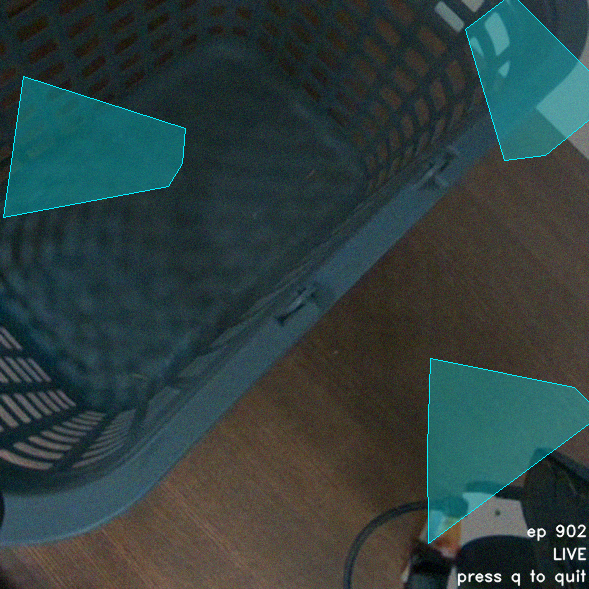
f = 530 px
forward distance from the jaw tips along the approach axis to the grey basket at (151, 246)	15.8 in
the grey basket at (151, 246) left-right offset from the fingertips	4.3 in to the left
